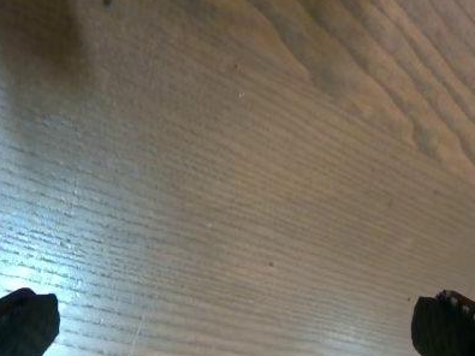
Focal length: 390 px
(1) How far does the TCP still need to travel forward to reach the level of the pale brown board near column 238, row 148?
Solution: 100 millimetres
